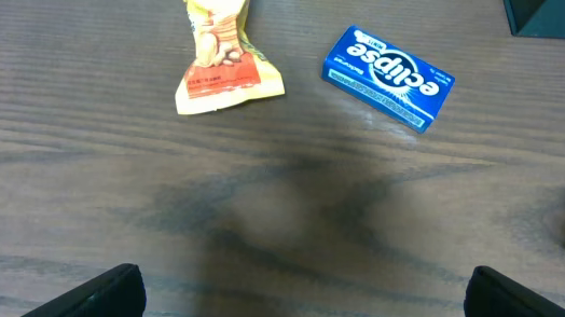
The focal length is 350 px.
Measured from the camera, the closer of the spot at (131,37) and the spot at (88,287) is the spot at (88,287).
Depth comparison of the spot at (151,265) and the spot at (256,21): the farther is the spot at (256,21).
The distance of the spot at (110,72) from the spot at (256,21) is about 10.7 centimeters.
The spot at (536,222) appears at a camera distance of 19.8 centimeters.
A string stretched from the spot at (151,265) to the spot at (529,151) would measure 24.0 centimeters.
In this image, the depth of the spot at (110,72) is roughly 24.2 centimeters.
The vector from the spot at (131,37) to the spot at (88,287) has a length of 21.8 centimeters.
